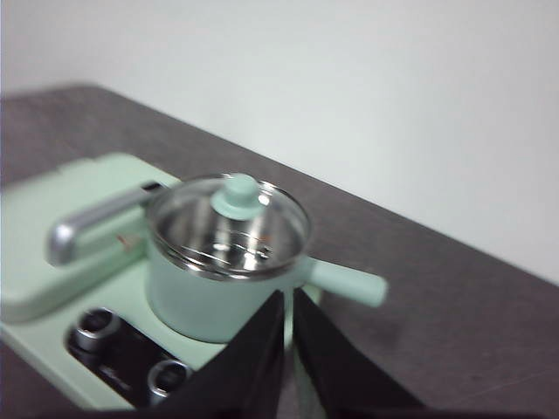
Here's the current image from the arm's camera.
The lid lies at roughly forty-four centimetres from the camera.
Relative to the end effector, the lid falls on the left.
